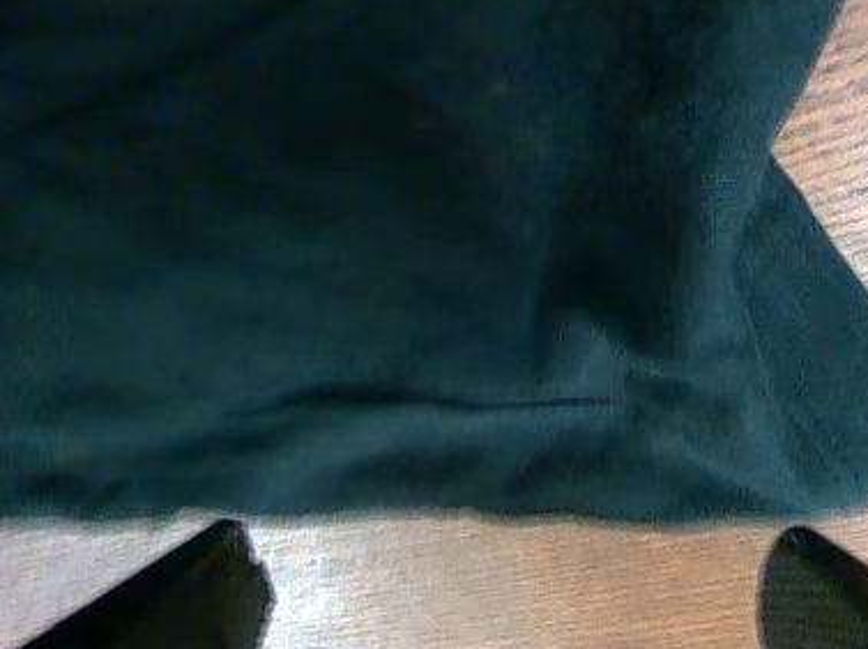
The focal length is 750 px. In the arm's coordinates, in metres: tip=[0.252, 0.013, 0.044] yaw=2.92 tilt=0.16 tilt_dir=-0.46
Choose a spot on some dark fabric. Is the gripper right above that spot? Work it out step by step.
Dark fabric: pixel (298, 224)
Spot straight below the gripper: (554, 398)
Gap right in the image ≈ -0.049 m
Gap up in the image ≈ 0.033 m
Image right, in the arm's axes = (cos(yaw), sin(yaw)) = (cos(2.92), sin(2.92)) = (-0.976, 0.220)
Image up, in the arm's axes = (-sin(yaw), cos(yaw)) = (-0.220, -0.976)
Move = gap right × image right + gap up × image up = -0.049 × (-0.976, 0.220) + 0.033 × (-0.220, -0.976) = (0.041, -0.043) m
Target = tip + move = (0.252, 0.013) + (0.041, -0.043) = (0.293, -0.030) m
Length of the move = √(0.041² + (-0.043)²) = 0.059 m
Lined up (within 0.02 m)? 0.059 ≥ 0.02, so no
